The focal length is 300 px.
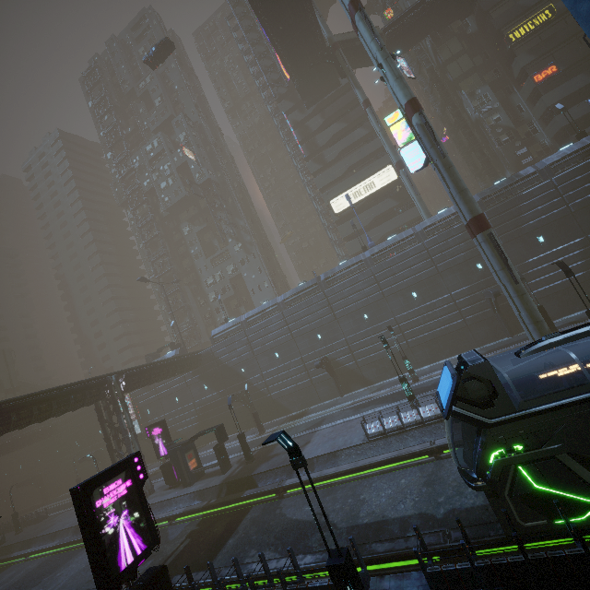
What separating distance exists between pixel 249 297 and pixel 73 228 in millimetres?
50500

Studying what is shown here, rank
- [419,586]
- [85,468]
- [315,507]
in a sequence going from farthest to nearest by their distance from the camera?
[85,468]
[315,507]
[419,586]

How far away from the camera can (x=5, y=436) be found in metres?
46.3

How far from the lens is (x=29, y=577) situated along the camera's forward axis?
24156 mm

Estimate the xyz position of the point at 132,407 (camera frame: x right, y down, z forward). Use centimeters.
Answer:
(-2549, 1755, 4622)

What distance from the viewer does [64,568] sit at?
74.9ft

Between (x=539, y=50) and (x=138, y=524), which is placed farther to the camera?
(x=539, y=50)

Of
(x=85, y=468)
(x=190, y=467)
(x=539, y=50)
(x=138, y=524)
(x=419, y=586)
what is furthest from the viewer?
(x=85, y=468)

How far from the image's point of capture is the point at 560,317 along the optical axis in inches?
1074

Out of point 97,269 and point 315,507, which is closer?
point 315,507

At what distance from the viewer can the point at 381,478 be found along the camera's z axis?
53.0ft

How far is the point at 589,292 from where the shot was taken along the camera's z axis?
2636 cm

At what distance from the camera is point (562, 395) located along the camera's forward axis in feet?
25.4

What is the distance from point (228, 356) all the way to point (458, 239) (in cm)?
3081

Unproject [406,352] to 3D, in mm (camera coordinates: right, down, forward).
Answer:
(12015, 6232, 31906)

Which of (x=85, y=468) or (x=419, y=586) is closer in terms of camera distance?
(x=419, y=586)

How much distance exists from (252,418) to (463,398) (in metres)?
33.0

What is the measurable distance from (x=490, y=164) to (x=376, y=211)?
15.7 metres

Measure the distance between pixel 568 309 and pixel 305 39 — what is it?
4166cm

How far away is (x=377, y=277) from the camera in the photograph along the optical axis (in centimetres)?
3281

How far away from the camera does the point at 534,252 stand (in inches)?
1096

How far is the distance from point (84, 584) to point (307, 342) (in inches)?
1027

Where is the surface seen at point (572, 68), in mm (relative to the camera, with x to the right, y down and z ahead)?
(32456, -26516, 34562)
